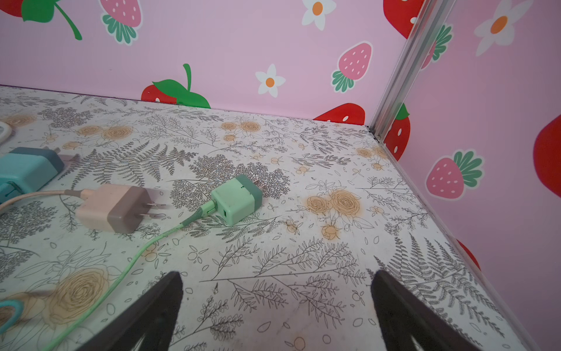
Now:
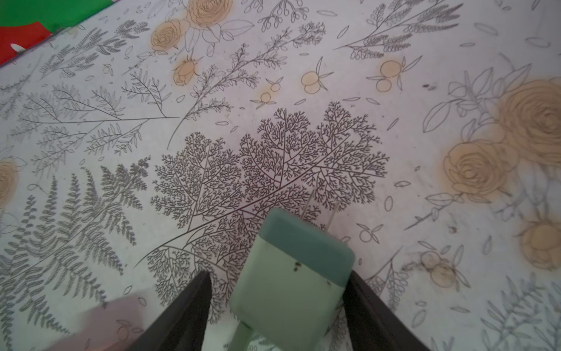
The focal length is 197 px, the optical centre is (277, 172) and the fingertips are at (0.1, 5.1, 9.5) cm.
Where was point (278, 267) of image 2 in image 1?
[235, 185]
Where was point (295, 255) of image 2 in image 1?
[243, 184]
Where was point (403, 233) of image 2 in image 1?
[283, 212]
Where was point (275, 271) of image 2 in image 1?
[234, 186]
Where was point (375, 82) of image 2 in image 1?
[296, 170]
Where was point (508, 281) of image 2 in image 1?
[313, 238]
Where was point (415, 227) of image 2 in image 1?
[289, 211]
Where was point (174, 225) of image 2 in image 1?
[194, 176]
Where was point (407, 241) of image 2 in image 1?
[284, 214]
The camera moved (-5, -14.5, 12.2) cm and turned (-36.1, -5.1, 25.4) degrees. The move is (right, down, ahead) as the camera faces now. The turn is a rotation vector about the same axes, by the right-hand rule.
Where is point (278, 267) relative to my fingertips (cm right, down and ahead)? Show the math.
Same point in image 1: (235, 185)
Lens distortion: small
Corrected for the turn = (235, 185) rotated by (36.1, 5.1, -25.4) degrees = (229, 70)
Shift in y = 70 - 267 = -197 px
Pixels from centre = 70 - 172 = -102 px
Depth = (focal length * move down - pixels from centre * move ahead) / shift = (197 * (-14.5) - (-102) * 12.2) / (-197) = (-2856.5 - (-1244.4)) / (-197) = -1612.1 / (-197) = 8.2 cm
Right of the camera: about 0.0 cm
Down from the camera: about 3.7 cm
Offset = (right, down, depth) - fingertips = (0.0, 3.7, 8.2) - (0.1, 5.1, 9.5) = (-0.1, -1.4, -1.3) cm
Between the fingers? maybe
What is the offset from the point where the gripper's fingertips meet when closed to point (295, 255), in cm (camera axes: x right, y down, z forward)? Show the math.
Same point in image 1: (243, 184)
Lens distortion: small
Corrected for the turn = (243, 184) rotated by (36.1, 5.1, -25.4) degrees = (236, 64)
Shift in y = 64 - 255 = -191 px
Pixels from centre = 64 - 172 = -108 px
Depth = (focal length * move down - pixels from centre * move ahead) / shift = (197 * (-14.5) - (-108) * 12.2) / (-191) = (-2856.5 - (-1317.6)) / (-191) = -1538.9 / (-191) = 8.1 cm
Right of the camera: about 0.7 cm
Down from the camera: about 3.2 cm
Offset = (right, down, depth) - fingertips = (0.7, 3.2, 8.1) - (0.1, 5.1, 9.5) = (0.6, -1.9, -1.4) cm
Between the fingers? no
